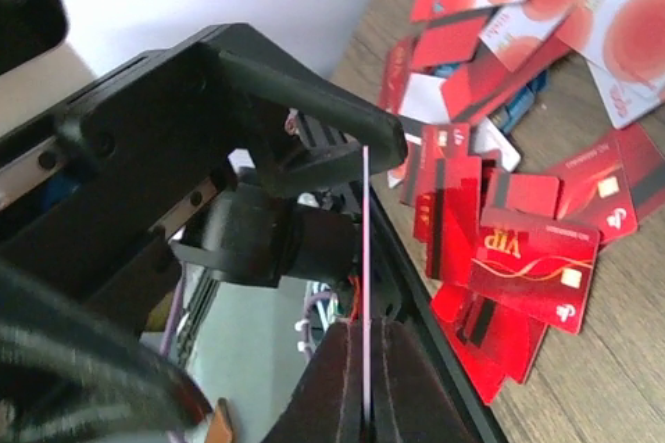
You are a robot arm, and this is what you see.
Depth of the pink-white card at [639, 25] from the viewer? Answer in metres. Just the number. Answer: 0.283
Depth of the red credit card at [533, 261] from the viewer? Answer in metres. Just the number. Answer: 0.303
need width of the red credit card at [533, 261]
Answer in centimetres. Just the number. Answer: 5.4
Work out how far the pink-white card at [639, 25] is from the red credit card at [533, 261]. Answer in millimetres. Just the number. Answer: 138
